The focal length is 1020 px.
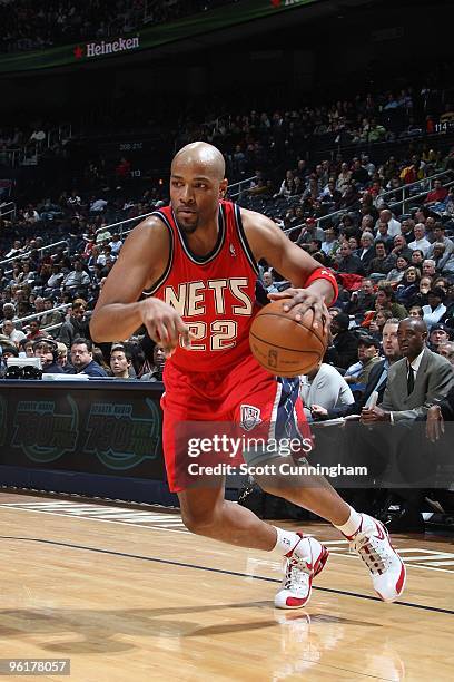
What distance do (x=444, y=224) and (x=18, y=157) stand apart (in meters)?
18.8

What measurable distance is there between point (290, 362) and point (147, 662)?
3.93ft

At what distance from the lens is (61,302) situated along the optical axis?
1870 cm

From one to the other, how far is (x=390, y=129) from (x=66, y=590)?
16.9 m

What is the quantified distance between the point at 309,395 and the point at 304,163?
1305 cm

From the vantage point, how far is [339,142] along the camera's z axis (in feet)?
68.4

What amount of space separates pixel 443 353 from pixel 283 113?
1793cm

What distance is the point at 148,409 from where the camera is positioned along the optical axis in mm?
9125

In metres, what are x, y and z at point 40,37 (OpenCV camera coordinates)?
(-5.35, -8.71, 29.19)

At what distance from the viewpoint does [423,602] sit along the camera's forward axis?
186 inches

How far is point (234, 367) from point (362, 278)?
349 inches

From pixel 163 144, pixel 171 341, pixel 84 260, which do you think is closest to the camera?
pixel 171 341

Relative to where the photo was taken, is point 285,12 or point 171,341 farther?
point 285,12

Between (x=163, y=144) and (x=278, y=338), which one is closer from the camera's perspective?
(x=278, y=338)

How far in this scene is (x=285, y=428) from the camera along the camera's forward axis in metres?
4.32

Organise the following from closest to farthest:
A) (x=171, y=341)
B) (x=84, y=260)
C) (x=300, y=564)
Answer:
(x=171, y=341)
(x=300, y=564)
(x=84, y=260)

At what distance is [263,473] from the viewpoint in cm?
421

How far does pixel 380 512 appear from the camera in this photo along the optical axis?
24.6 feet

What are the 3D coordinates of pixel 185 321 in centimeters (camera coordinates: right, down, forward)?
(-17, -8, 423)

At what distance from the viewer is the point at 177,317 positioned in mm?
3236

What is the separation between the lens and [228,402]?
4301mm

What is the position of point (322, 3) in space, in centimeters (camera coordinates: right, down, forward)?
(209, -740, 2234)
